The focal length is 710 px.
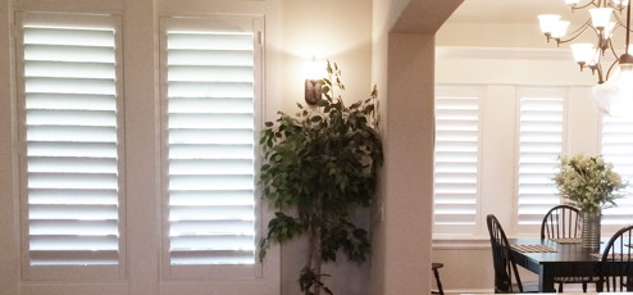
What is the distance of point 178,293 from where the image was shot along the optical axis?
14.4 feet

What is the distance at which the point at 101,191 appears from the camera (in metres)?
4.31

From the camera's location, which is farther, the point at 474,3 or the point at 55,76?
the point at 474,3

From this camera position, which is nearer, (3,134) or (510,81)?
(3,134)

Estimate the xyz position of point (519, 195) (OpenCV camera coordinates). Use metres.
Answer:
(1.93, 0.46, 6.63)

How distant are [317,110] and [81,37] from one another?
1467mm

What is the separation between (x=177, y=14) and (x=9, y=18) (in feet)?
3.15

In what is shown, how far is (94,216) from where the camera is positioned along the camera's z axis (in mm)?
4306

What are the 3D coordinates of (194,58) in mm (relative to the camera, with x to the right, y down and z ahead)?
(-738, -537, 4346)

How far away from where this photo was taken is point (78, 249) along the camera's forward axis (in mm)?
4325

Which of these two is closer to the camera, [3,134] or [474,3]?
[3,134]

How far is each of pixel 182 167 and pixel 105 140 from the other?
48cm

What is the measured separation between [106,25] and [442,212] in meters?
3.59

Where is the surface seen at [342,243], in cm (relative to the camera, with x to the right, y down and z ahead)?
(16, 57, 423)

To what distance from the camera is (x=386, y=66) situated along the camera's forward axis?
3942 millimetres

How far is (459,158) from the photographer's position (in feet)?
21.6

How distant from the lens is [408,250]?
3957 mm

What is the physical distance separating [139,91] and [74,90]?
1.23ft

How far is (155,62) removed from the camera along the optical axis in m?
4.31

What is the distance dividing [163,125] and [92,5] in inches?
31.8

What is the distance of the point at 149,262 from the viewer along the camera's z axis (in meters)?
4.35
